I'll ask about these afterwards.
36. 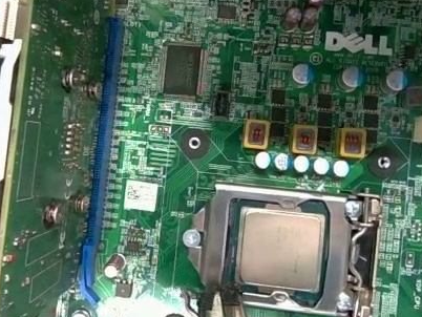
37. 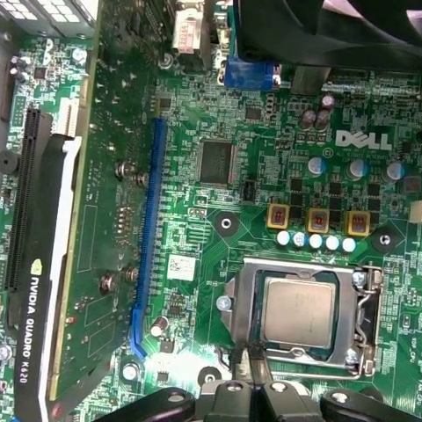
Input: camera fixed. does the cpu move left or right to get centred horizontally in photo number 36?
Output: Left.
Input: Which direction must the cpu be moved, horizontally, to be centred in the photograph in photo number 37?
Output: Left.
